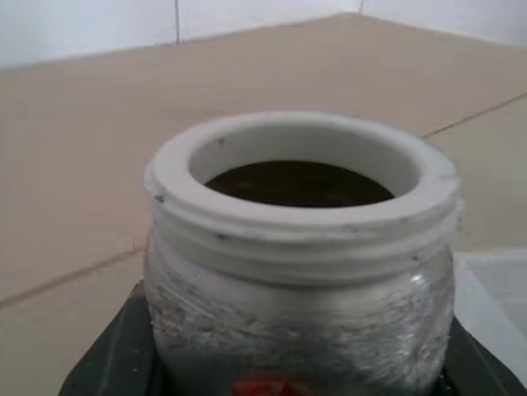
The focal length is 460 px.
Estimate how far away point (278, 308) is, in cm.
5.4
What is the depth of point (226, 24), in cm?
68.6
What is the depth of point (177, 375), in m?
0.064
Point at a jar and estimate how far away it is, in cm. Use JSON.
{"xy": [317, 298], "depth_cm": 5.3}
